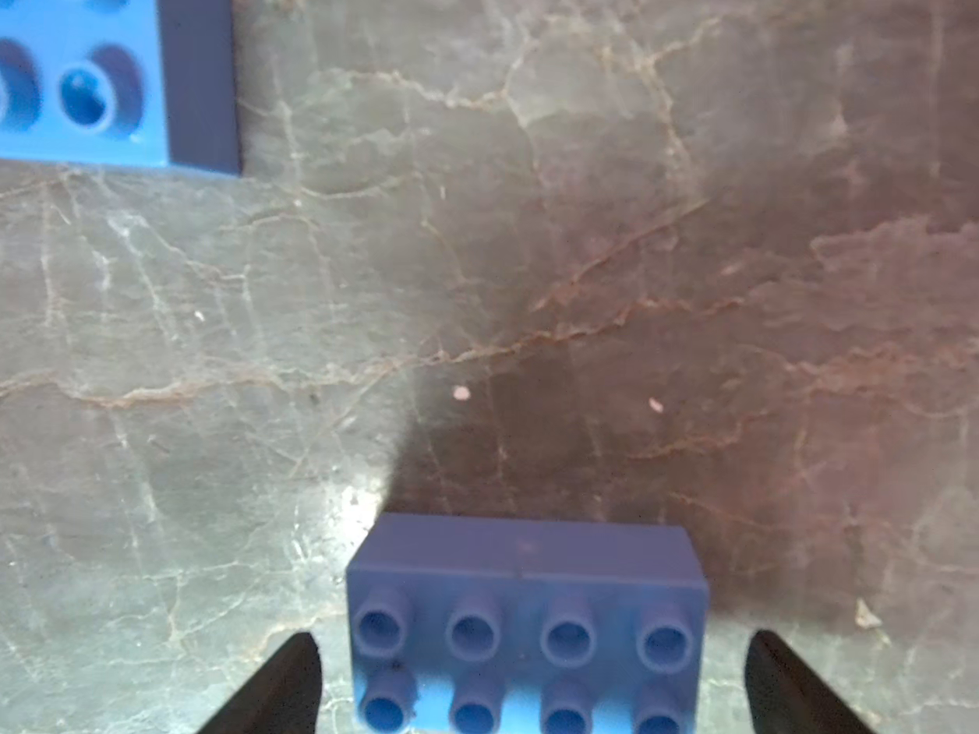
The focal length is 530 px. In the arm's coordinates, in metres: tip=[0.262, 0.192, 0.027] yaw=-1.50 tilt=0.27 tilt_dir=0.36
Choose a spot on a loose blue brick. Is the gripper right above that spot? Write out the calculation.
Loose blue brick: pixel (523, 622)
Spot straight below the gripper: (536, 667)
Gap right in the image ~ -0.002 m
Gap up in the image ~ 0.010 m
Image right, in the arm's axes = (cos(yaw), sin(yaw)) = (cos(-1.50), sin(-1.50)) = (0.071, -0.997)
Image up, in the arm's axes = (-sin(yaw), cos(yaw)) = (0.997, 0.071)
Move = gap right * image right + gap up * image up = -0.002 * (0.071, -0.997) + 0.010 * (0.997, 0.071) = (0.010, 0.003) m
Target = tip + move = (0.262, 0.192) + (0.010, 0.003) = (0.272, 0.195) m
Length of the move = sqrt(0.010**2 + 0.003**2) = 0.010 m
Lined up (within 0.02 m)? 0.010 < 0.02, so yes
